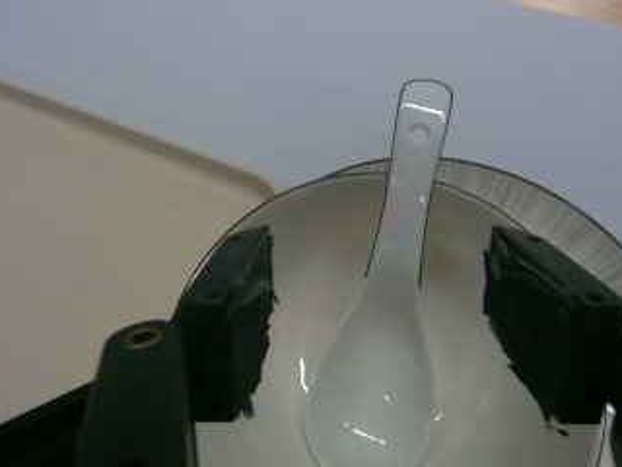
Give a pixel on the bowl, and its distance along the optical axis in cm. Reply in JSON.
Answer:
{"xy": [562, 220], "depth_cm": 17.9}

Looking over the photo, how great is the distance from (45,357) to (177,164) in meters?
0.113

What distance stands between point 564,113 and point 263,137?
0.616 ft

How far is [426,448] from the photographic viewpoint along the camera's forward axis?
12.0 centimetres

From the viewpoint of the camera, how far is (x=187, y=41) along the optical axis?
0.312 meters

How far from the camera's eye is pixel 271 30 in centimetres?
31.4

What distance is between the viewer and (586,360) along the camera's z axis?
0.222ft

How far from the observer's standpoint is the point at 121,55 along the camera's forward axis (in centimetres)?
30.8

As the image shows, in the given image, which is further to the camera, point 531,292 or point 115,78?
point 115,78

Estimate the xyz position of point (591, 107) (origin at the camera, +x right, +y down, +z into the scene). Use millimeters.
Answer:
(178, -80, 253)

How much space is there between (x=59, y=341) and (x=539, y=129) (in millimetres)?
279

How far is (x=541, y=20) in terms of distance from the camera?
0.299 meters

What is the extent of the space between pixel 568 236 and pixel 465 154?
82 millimetres

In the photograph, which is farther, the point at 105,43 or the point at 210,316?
the point at 105,43

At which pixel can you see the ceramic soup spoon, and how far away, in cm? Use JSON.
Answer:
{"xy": [389, 312], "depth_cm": 14.8}

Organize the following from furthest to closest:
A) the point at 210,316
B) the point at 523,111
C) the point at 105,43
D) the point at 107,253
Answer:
the point at 105,43 > the point at 523,111 > the point at 107,253 > the point at 210,316

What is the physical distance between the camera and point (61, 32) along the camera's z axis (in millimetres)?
327

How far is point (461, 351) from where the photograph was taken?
0.449 ft

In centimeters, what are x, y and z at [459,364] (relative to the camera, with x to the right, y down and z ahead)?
(4.9, 4.3, 13.4)
